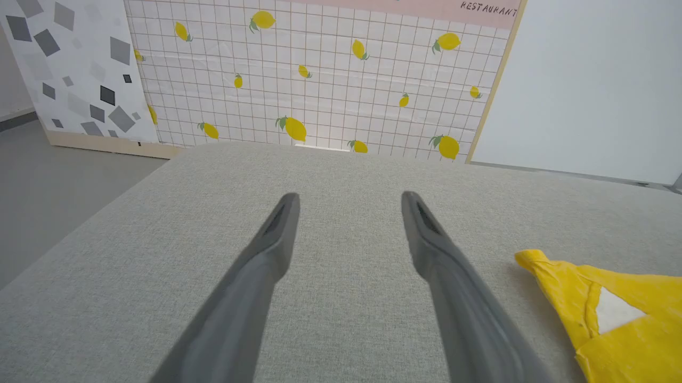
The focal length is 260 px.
Camera distance of point (x=542, y=206) in cm? A rough figure will do. Spell it out. thirty-seven centimetres
Camera distance of point (x=209, y=90) in cm? A rough figure will do. Spell it out. ninety-three centimetres
Camera distance of point (x=178, y=73) in cm? A rough figure will do. Spell it out. ninety-one centimetres
Camera distance of point (x=484, y=90) in cm? A rough figure will do. Spell it out. eighty-six centimetres
Camera distance of point (x=503, y=128) in cm? A rough figure will do. Spell it out. one hundred nine centimetres
Camera distance of point (x=374, y=265) in cm? A rough figure will do. Spell it out. twenty-six centimetres
